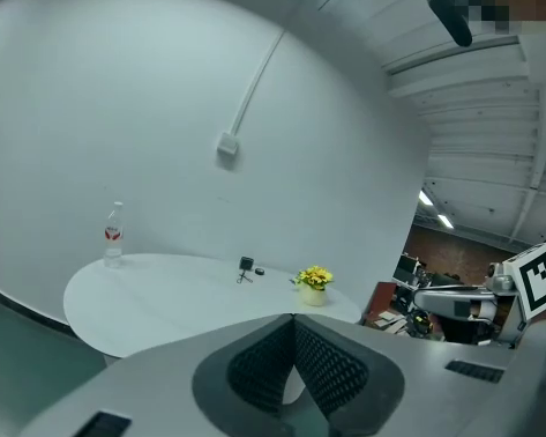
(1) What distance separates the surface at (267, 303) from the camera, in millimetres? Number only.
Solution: 636
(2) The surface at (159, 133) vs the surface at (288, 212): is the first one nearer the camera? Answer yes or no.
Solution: Yes
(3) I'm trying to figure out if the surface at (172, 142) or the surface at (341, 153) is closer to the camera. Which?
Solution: surface at (172, 142)
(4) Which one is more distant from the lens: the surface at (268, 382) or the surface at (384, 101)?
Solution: surface at (384, 101)
